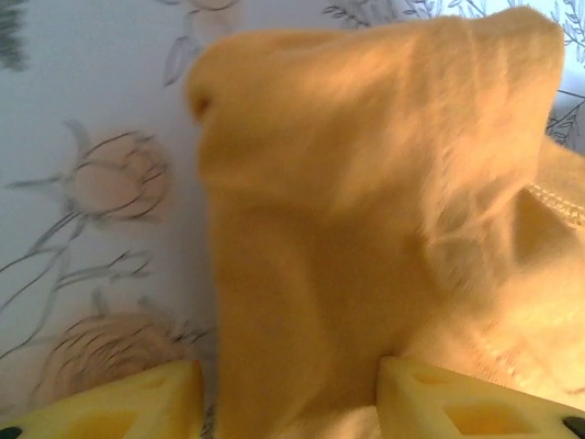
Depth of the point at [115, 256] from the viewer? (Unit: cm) 8.3 cm
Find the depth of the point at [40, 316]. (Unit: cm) 7.7 cm
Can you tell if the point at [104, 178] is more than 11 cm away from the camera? no
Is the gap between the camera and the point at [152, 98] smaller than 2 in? no
